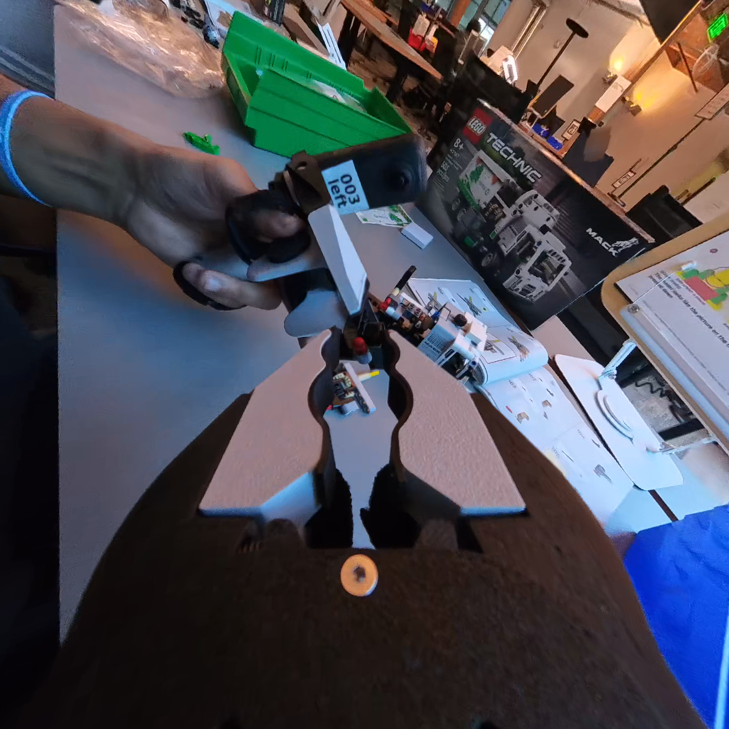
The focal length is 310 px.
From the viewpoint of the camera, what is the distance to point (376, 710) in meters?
0.037

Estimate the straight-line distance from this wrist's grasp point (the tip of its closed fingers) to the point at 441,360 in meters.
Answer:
0.178

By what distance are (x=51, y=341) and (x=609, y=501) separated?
55.4 centimetres

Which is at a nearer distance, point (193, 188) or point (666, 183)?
point (193, 188)

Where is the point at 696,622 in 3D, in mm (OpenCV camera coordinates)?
(213, 166, 196)

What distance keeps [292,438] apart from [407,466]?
30 millimetres

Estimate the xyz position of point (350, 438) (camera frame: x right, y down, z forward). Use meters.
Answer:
(-0.012, 0.063, 0.258)

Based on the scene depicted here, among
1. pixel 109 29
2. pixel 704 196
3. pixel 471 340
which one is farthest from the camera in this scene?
pixel 704 196

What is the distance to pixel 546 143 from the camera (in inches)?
164.06

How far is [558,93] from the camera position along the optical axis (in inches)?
148.72

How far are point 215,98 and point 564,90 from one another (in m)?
5.127

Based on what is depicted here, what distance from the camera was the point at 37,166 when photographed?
0.624 feet

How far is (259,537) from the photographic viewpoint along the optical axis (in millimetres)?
63

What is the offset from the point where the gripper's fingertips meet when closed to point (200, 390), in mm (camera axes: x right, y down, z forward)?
(-120, 34, 73)

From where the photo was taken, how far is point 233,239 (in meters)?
0.185

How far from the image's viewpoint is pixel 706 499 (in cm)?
47.8

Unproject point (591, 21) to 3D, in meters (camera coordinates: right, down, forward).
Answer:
(3.688, -5.583, 4.972)

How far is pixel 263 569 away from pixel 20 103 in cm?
29.8

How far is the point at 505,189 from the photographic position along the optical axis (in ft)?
1.684

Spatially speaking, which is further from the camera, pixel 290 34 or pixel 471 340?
pixel 290 34

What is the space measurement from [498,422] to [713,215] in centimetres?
700.6

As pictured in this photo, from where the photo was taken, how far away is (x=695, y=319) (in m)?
0.374

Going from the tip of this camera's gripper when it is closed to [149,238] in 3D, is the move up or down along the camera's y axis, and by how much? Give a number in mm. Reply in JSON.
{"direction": "up", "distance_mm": 71}

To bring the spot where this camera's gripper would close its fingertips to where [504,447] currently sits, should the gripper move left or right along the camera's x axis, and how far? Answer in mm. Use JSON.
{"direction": "right", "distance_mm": 36}

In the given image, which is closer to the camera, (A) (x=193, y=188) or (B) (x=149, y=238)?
(A) (x=193, y=188)

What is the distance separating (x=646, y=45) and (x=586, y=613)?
26.374 ft

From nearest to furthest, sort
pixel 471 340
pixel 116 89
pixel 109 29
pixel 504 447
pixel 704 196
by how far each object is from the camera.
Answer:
pixel 504 447, pixel 471 340, pixel 116 89, pixel 109 29, pixel 704 196
